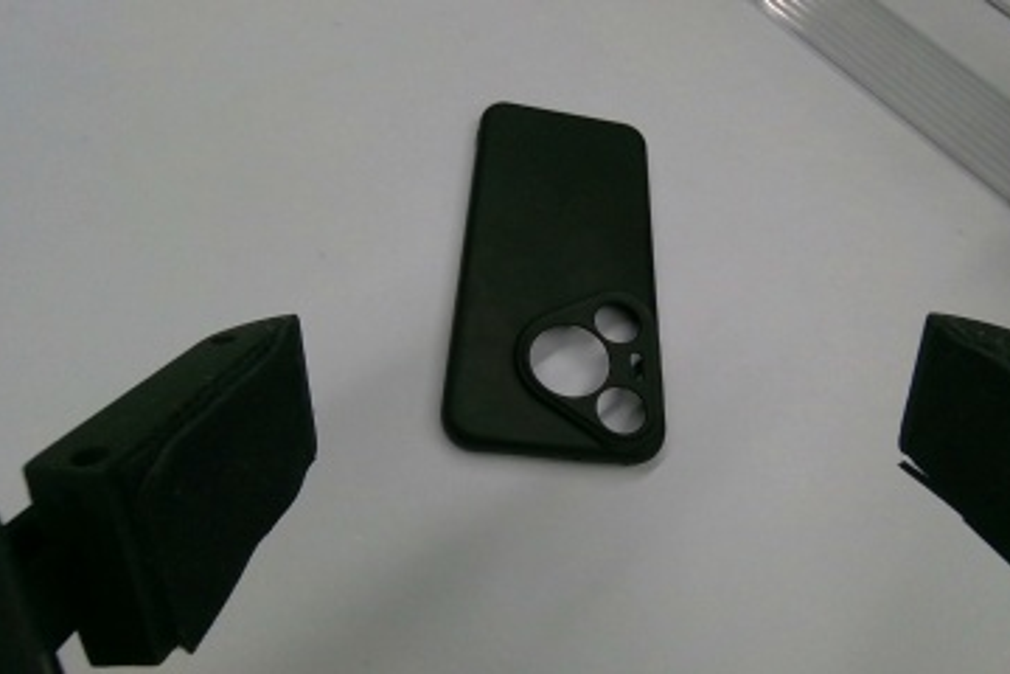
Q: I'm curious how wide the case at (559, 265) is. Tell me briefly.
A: The case at (559, 265): about 7.5 centimeters.
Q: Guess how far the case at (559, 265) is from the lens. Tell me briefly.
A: The camera is 23.8 centimeters from the case at (559, 265).
